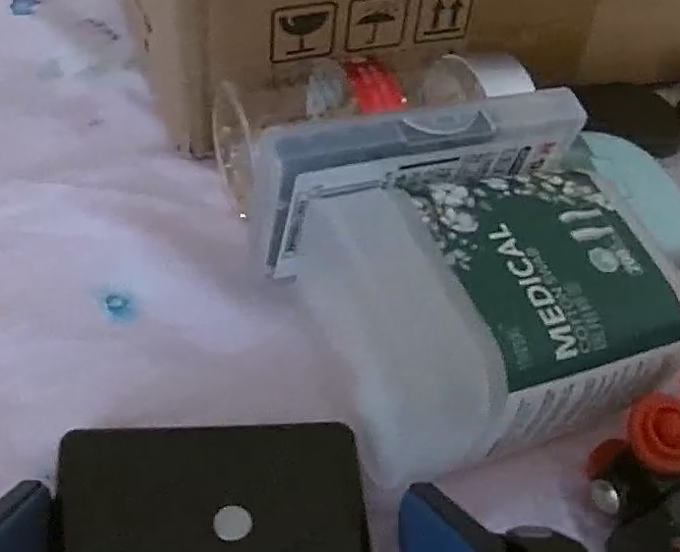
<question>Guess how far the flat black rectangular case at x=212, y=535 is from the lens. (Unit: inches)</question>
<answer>5.4</answer>
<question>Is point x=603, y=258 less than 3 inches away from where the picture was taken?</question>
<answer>No</answer>
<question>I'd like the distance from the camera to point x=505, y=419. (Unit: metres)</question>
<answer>0.144</answer>
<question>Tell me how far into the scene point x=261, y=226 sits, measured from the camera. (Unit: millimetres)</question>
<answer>180</answer>
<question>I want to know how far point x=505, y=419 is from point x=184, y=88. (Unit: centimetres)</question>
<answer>12.8</answer>
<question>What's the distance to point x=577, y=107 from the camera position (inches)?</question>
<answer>7.2</answer>
